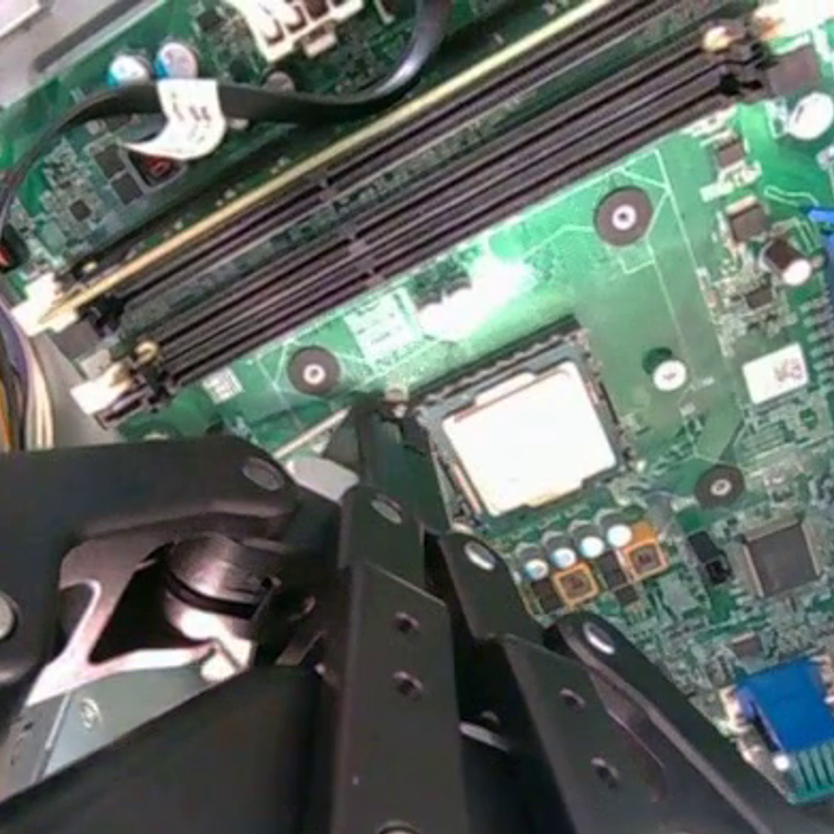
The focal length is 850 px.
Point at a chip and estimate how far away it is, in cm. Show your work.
Position in the image: (779, 555)
Edge pixels: (751, 569), (812, 549)
Size in the image = √((812 − 751)² + (569 − 549)²) = 64 px
Physical size ≈ 1.6 cm
Distance from the camera = focal length × physical size ÷ size in the image = 850 × 1.6 ÷ 64 = 21.2 cm
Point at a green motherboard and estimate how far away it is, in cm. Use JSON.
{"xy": [685, 489], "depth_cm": 21.5}
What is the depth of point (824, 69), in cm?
16.4
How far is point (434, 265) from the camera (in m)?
0.187
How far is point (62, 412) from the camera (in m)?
0.218
